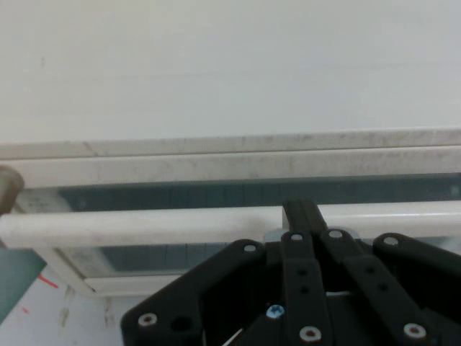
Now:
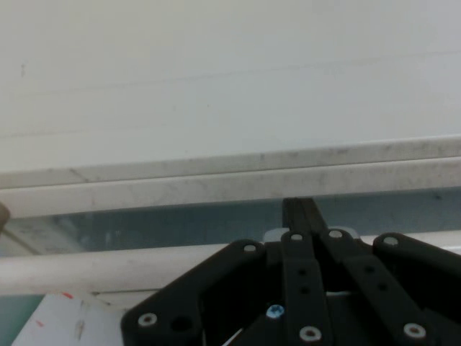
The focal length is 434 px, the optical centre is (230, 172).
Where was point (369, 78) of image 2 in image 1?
[331, 83]
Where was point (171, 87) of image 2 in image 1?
[169, 83]
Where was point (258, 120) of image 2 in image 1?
[241, 111]
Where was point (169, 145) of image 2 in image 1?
[167, 128]
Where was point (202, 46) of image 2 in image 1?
[197, 52]
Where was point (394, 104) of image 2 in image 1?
[350, 103]
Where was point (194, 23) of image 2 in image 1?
[190, 33]
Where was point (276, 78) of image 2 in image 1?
[257, 80]
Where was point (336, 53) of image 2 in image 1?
[306, 63]
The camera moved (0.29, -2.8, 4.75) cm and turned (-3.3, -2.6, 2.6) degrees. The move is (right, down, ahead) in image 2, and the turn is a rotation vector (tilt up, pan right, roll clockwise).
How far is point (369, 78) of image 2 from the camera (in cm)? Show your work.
Match in image 1: (331, 83)
Lens distortion: small
Without the rotation = (331, 83) rotated by (3.3, 2.6, -2.6) degrees = (349, 50)
Shift in y = 50 - 78 = -28 px
Pixels from centre = 50 - 172 = -122 px
Depth = (focal length * move down - pixels from centre * move ahead) / shift = (434 * (-2.8) - (-122) * 4.75) / (-28) = (-1215.2 - (-579.5)) / (-28) = -635.7 / (-28) = 22.7 cm
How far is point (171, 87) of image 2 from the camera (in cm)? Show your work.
Match in image 1: (169, 83)
Lens distortion: small
Without the rotation = (169, 83) rotated by (3.3, 2.6, -2.6) degrees = (184, 60)
Shift in y = 60 - 87 = -27 px
Pixels from centre = 60 - 172 = -112 px
Depth = (focal length * move down - pixels from centre * move ahead) / shift = (434 * (-2.8) - (-112) * 4.75) / (-27) = (-1215.2 - (-532)) / (-27) = -683.2 / (-27) = 25.3 cm
